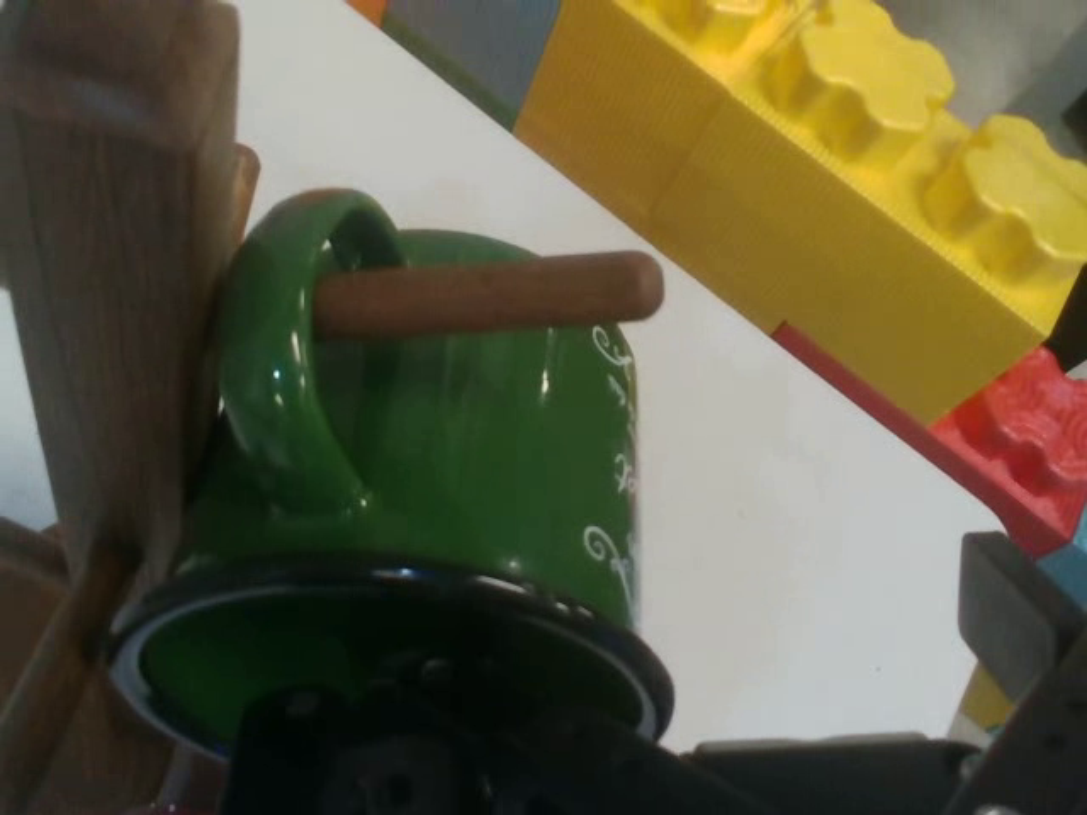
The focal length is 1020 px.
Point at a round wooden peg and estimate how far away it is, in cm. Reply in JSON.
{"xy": [495, 292], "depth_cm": 13.4}
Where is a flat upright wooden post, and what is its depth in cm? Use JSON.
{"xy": [101, 289], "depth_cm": 12.7}
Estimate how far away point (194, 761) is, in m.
0.253
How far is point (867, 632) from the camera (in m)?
0.473
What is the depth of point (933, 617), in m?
0.488
